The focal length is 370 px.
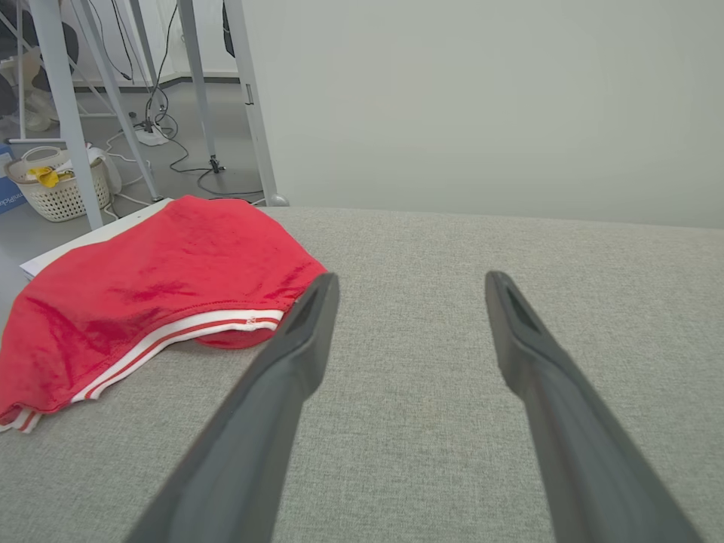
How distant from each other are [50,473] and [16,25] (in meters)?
2.190

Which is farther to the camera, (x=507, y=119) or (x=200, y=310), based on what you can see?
(x=507, y=119)

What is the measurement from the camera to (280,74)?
1.903 ft

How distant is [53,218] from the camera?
3.648 feet

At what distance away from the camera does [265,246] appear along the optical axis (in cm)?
28.1

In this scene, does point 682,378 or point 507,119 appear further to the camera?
point 507,119

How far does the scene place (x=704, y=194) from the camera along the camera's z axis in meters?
0.527

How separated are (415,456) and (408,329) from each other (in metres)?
0.091

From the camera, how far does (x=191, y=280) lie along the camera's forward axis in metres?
0.266

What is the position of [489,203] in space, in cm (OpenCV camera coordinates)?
(22.4, -12.0, 62.6)

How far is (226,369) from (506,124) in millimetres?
511

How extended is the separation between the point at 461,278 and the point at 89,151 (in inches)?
51.50

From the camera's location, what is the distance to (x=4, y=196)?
1.193 meters

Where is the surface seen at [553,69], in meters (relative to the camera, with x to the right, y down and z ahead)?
(0.267, -0.284, 0.479)

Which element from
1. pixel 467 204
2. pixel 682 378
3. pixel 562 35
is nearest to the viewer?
pixel 682 378

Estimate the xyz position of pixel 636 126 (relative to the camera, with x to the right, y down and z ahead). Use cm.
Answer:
(40.4, -21.4, 49.4)

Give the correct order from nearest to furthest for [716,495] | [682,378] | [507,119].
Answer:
[716,495], [682,378], [507,119]

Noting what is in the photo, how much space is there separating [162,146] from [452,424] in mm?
1761

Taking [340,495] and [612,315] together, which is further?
[612,315]

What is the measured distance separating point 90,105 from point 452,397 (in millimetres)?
2604

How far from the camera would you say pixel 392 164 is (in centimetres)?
62.7

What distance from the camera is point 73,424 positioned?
239mm

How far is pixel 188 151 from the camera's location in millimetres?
1555
